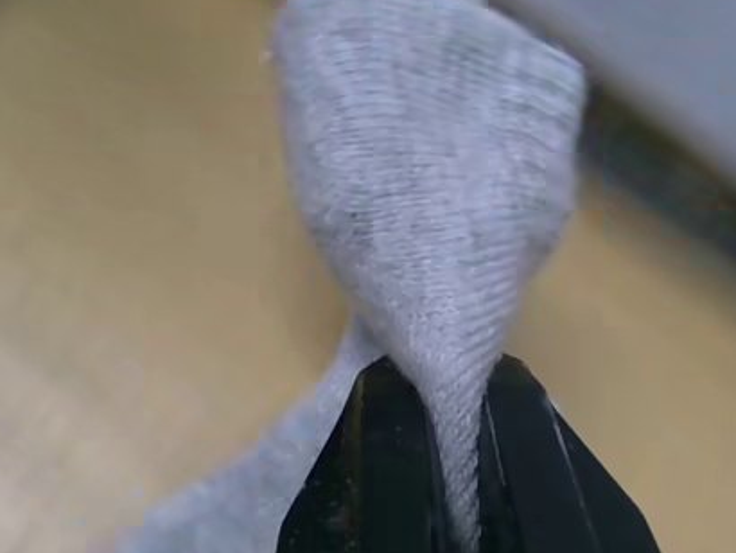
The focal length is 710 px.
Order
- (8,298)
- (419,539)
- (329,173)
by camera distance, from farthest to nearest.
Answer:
(8,298)
(329,173)
(419,539)

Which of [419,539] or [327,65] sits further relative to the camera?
[327,65]

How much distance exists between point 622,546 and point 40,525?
4.12 inches

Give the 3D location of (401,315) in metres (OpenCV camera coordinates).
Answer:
(0.004, 0.004, 0.080)

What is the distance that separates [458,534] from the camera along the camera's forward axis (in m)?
0.070

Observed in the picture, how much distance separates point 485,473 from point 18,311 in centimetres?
11.6

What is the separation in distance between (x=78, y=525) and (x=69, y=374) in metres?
0.031

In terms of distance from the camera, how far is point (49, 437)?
13.5 centimetres

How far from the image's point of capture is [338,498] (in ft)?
0.220

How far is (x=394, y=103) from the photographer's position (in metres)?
0.088

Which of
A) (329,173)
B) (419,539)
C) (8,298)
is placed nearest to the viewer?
(419,539)

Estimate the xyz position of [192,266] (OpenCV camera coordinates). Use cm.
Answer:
(-3.9, -0.2, 15.7)

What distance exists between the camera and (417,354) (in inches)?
3.07

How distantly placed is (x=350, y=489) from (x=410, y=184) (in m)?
0.037

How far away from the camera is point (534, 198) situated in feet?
0.286

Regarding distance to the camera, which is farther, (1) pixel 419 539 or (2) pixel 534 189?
(2) pixel 534 189

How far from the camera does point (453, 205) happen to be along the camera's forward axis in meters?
0.084

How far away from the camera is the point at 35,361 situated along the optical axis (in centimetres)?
14.2

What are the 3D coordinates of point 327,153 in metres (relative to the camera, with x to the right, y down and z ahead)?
(-0.005, -0.015, 0.087)

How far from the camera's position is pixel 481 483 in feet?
0.230

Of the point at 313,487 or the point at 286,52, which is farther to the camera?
the point at 286,52

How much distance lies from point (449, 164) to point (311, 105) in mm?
19

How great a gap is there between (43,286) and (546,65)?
0.114 metres
